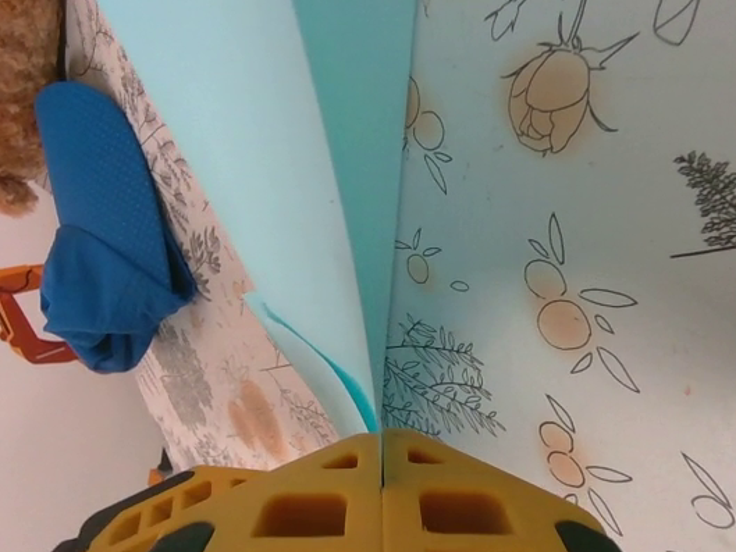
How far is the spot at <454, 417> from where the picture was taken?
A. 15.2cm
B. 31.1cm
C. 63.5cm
A
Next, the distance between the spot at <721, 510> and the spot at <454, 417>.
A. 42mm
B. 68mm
B
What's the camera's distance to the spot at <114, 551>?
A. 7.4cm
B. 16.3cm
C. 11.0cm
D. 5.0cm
B
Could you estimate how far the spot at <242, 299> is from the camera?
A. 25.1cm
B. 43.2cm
A
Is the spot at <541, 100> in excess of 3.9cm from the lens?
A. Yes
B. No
A
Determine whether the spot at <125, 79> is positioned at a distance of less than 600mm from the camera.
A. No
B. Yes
B
